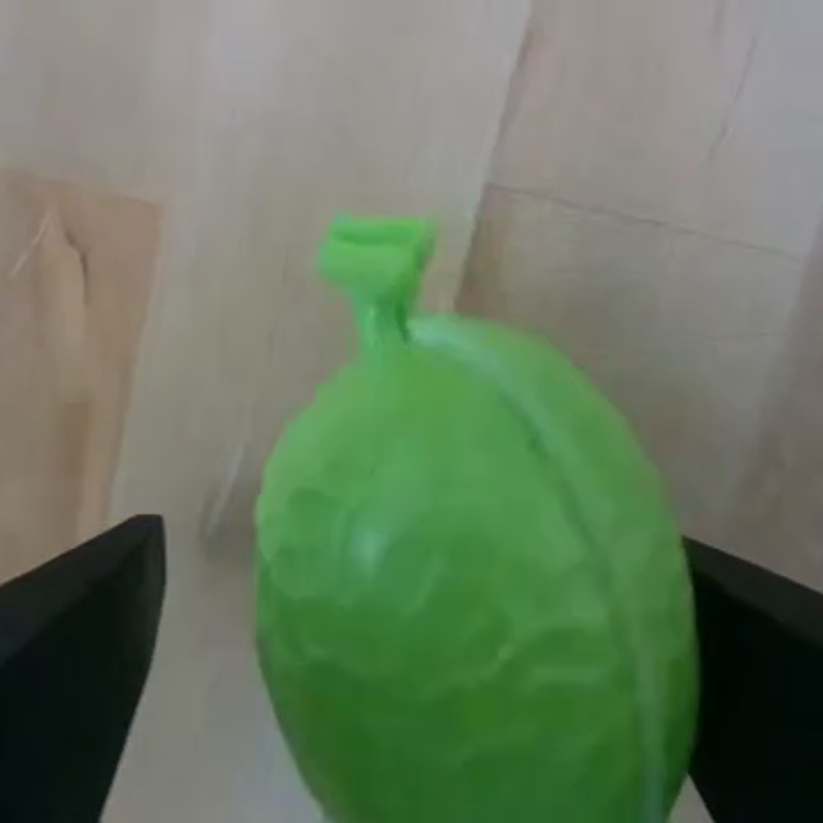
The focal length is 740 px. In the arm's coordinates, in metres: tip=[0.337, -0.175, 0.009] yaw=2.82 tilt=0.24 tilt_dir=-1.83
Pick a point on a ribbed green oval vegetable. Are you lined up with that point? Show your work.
Ribbed green oval vegetable: pixel (481, 636)
Going straight down, the gripper lands at: (390, 547)
Offset right in the picture ≈ 0.005 m
Offset up in the picture ≈ 0.004 m
Picture right, in the arm's axes = (cos(yaw), sin(yaw)) = (cos(2.82), sin(2.82)) = (-0.949, 0.316)
Picture up, in the arm's axes = (-sin(yaw), cos(yaw)) = (-0.316, -0.949)
Move = offset right × picture right + offset up × picture up = 0.005 × (-0.949, 0.316) + 0.004 × (-0.316, -0.949) = (-0.006, -0.002) m
Target = tip + move = (0.337, -0.175) + (-0.006, -0.002) = (0.331, -0.177) m
Length of the move = √((-0.006)² + (-0.002)²) = 0.006 m
Lined up (within 0.02 m)? 0.006 < 0.02, so yes
